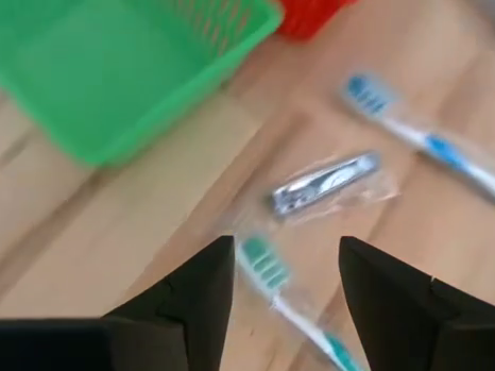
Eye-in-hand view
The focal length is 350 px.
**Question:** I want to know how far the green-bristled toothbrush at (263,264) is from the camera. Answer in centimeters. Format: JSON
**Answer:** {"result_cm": 19.0}

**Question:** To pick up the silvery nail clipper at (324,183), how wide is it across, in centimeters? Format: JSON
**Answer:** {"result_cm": 1.7}

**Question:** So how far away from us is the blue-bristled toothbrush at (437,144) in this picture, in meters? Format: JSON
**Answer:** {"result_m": 0.225}

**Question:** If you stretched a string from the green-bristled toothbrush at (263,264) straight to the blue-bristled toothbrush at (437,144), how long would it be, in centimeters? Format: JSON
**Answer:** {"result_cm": 14.0}

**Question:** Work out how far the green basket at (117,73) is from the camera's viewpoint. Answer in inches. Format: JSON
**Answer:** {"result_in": 7.5}

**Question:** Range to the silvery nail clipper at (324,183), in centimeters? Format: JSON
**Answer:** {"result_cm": 20.6}

